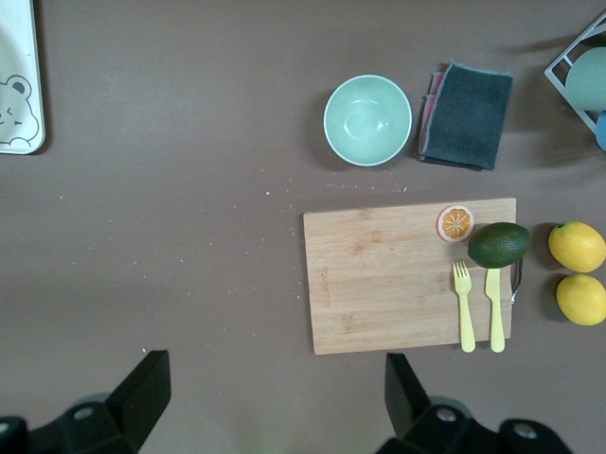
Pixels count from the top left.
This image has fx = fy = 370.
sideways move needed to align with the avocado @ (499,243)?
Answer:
0.29 m to the right
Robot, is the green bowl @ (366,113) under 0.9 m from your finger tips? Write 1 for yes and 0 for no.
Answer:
1
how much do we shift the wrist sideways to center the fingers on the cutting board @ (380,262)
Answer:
0.13 m to the right
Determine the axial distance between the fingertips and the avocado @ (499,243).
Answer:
0.35 m
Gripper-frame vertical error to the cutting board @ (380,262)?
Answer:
0.04 m down
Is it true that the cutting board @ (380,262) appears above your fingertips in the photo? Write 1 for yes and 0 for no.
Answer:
1
